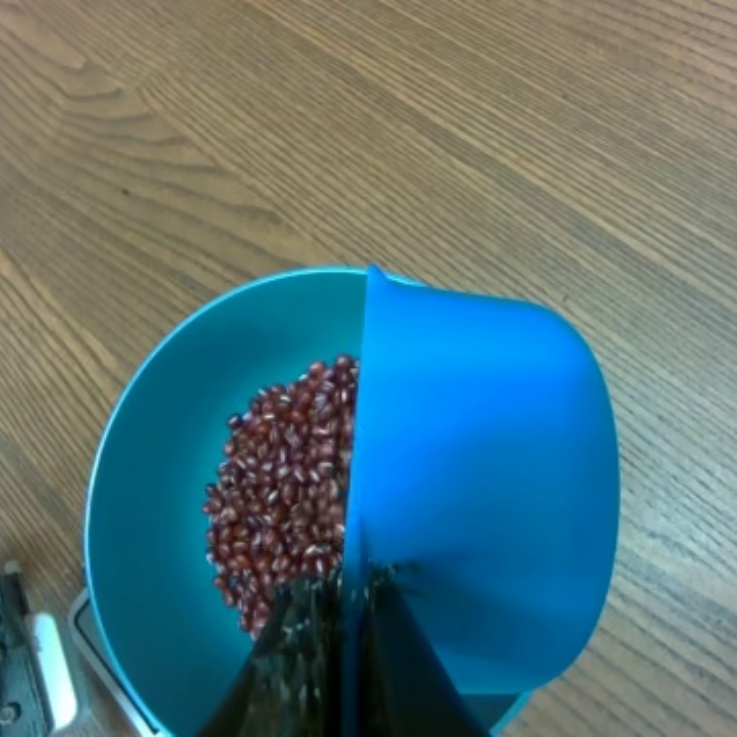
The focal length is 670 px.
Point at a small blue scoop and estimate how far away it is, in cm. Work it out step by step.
Position in the image: (484, 467)
Endpoints: (353, 475), (616, 496)
Apparent span = sqrt((616 - 353)^2 + (496 - 475)^2) = 264 px
Real span: about 4.2 cm
Depth = focal length * real span / apparent span = 670 * 4.2 / 264 = 10.7 cm
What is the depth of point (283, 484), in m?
0.263
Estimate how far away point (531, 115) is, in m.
0.340
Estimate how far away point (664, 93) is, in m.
0.325
